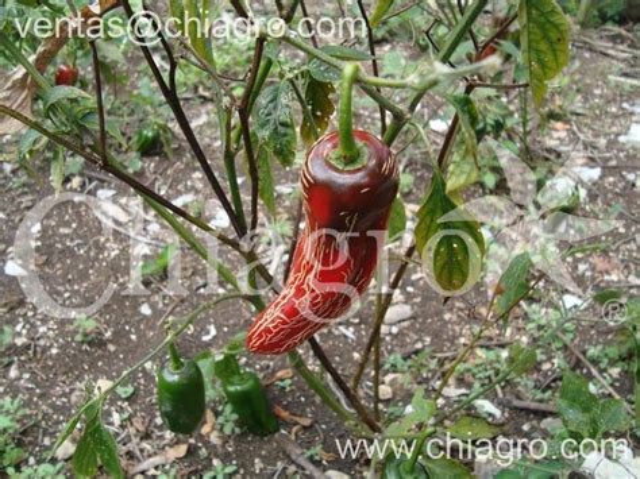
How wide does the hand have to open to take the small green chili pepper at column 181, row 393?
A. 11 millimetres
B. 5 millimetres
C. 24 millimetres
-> C.
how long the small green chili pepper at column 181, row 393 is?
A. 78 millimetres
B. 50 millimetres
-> B.
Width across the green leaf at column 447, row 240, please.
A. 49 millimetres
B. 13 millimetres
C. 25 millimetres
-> C.
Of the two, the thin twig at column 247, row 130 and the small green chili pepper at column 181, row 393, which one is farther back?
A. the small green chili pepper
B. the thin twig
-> A.
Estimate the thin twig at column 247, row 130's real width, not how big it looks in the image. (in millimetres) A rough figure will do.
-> 4 millimetres.
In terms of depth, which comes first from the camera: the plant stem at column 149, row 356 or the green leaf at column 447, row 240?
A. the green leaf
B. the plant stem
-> A.
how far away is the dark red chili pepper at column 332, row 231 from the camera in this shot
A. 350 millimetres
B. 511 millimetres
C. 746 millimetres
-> B.
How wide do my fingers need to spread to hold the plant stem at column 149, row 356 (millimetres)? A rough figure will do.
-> 3 millimetres.
